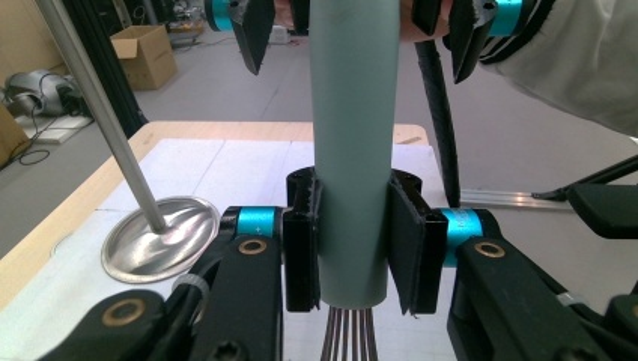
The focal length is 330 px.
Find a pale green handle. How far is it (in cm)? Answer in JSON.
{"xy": [352, 24], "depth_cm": 7.7}
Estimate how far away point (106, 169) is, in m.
0.573
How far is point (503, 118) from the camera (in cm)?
178.5
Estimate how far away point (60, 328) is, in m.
0.335
